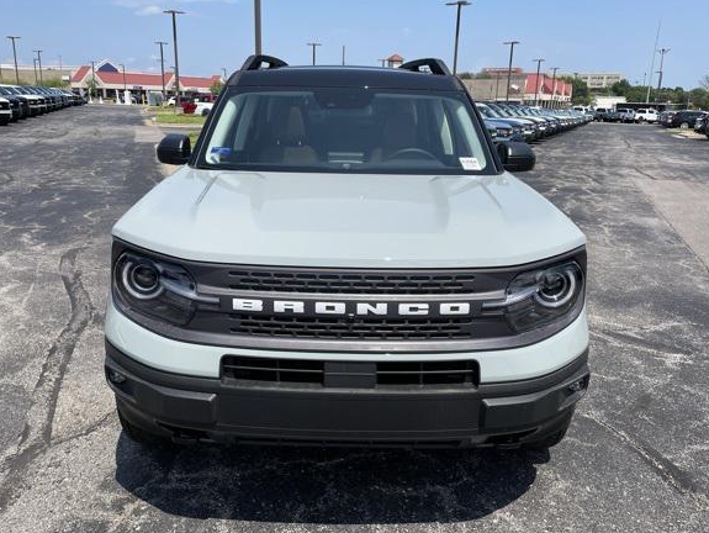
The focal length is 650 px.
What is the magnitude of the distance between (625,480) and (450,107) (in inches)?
89.5

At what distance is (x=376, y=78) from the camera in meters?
4.07

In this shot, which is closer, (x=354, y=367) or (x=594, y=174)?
(x=354, y=367)

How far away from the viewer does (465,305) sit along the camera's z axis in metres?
2.31

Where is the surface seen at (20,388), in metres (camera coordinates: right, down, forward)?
(-1.96, 0.71, 3.77)

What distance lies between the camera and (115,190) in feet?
35.7

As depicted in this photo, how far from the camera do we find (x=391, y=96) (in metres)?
3.95

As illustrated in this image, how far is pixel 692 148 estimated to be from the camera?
26.0m

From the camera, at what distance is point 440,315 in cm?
230

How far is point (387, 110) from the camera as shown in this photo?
3.86 metres

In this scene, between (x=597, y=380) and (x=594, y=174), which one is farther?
(x=594, y=174)

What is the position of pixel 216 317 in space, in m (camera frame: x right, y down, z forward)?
(-0.49, 0.18, 2.31)

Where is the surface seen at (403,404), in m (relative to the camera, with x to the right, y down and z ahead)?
(0.17, 0.48, 2.29)

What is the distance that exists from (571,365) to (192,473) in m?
1.77

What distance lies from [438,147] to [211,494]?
2.22 metres

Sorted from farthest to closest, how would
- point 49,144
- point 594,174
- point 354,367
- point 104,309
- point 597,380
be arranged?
point 49,144 → point 594,174 → point 104,309 → point 597,380 → point 354,367

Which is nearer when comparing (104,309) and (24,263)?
(104,309)

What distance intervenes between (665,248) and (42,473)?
7.49 m

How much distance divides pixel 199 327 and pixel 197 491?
3.17 ft

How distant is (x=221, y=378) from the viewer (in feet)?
7.54

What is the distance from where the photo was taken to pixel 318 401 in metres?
2.28

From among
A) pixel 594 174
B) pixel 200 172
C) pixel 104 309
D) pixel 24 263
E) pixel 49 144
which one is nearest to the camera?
pixel 200 172

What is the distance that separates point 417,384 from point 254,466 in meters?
1.15
